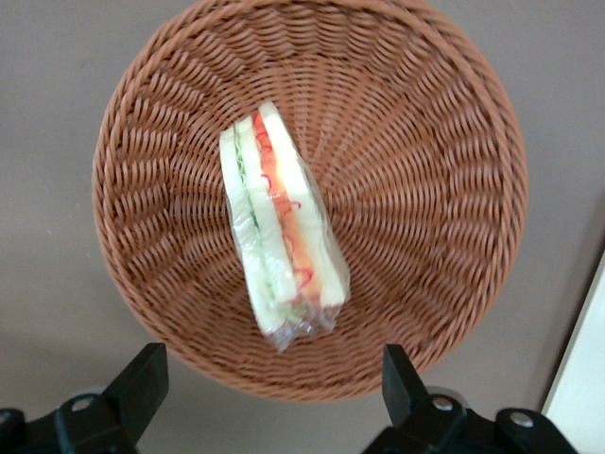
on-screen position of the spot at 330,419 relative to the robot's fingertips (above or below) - below
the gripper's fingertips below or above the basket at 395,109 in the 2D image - below
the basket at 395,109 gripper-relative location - 7.9 cm right, 12.3 cm up and 12.7 cm forward
